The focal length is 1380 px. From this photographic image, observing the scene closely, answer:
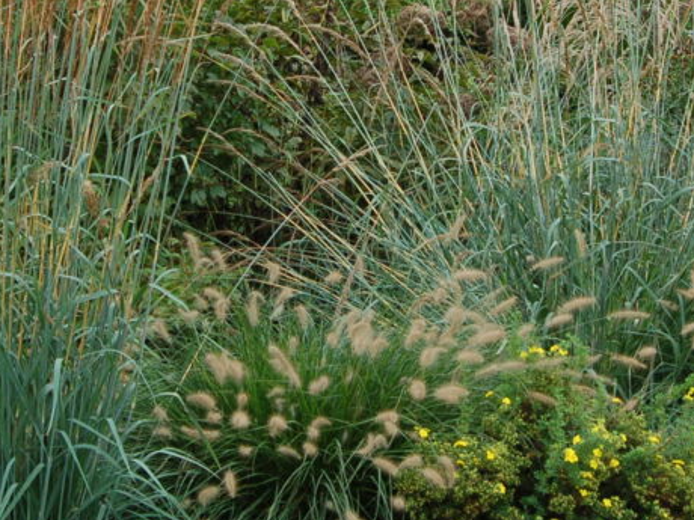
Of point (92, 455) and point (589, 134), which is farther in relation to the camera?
point (589, 134)

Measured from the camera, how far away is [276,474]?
12.6ft

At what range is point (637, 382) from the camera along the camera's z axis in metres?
5.02

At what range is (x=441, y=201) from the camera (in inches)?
213

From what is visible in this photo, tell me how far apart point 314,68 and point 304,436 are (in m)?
2.54

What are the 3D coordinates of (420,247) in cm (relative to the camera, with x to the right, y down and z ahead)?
(26, -5, 498)

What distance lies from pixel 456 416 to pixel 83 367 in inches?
43.1

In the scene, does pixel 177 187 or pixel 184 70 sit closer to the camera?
pixel 184 70

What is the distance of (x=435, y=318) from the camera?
463 cm

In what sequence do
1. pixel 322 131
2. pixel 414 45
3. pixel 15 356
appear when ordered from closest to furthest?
1. pixel 15 356
2. pixel 322 131
3. pixel 414 45

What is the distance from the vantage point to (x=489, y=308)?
465 cm

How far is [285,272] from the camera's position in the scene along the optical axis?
5.09m

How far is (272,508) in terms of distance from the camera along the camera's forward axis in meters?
3.68

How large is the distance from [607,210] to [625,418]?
1.09 metres

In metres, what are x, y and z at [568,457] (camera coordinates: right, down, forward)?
(0.60, 0.54, 3.81)

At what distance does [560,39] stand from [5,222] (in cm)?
280

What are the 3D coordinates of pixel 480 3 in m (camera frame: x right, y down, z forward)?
(0.57, -1.09, 5.79)

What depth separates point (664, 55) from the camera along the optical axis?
5487mm

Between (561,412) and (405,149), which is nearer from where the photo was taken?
(561,412)

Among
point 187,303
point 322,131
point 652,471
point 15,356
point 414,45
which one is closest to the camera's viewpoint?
point 15,356

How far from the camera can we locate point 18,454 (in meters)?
3.44

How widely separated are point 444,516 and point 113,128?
1769 mm

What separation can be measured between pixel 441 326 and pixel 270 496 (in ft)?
2.59
